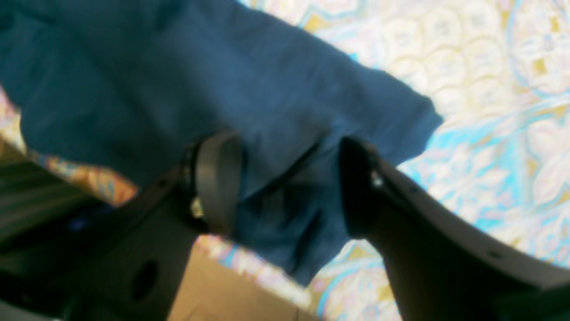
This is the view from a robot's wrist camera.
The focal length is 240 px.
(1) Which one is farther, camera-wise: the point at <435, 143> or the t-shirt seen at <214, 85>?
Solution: the point at <435, 143>
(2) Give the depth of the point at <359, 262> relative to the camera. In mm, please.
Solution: 189 millimetres
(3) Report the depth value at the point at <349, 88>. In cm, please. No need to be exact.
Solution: 15 centimetres
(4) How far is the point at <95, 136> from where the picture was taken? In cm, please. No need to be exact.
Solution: 15 centimetres
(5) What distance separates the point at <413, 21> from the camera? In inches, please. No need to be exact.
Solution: 6 inches
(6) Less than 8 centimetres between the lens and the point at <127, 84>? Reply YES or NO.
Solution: NO
